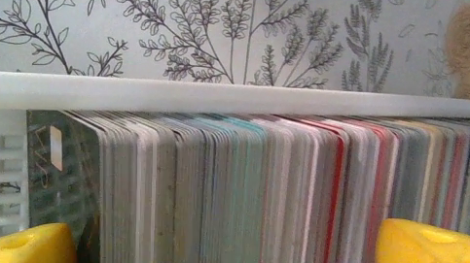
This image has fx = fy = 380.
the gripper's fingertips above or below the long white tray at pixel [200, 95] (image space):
below
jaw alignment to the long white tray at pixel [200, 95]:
left: 0.01m, up: 0.03m
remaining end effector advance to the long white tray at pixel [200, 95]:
0.03m
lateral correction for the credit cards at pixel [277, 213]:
right
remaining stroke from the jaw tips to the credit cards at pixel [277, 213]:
0.01m
